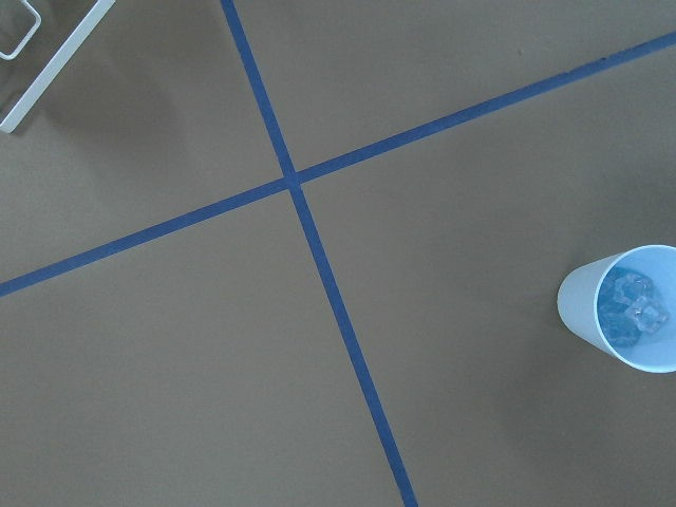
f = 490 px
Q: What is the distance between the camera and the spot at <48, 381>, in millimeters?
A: 389 mm
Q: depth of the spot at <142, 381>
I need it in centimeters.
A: 38.7 cm
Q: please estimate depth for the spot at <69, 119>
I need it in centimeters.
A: 40.0 cm
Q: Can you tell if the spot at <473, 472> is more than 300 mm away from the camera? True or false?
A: True
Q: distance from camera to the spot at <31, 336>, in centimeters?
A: 39.2 cm
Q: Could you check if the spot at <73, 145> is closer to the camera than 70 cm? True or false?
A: True
